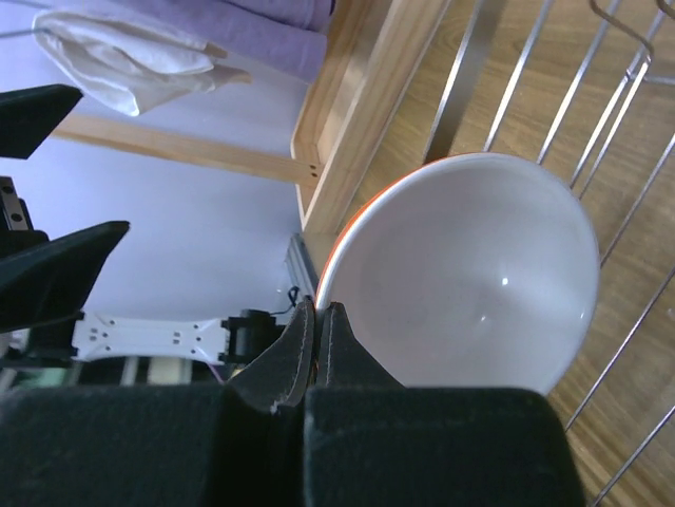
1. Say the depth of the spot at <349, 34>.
It's about 64.1cm away.
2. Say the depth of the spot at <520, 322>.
It's about 18.0cm away.
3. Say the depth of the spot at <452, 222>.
It's about 16.6cm away.
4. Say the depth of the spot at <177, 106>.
It's about 70.2cm away.
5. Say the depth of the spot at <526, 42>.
It's about 29.5cm away.
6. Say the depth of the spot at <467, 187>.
It's about 15.2cm away.
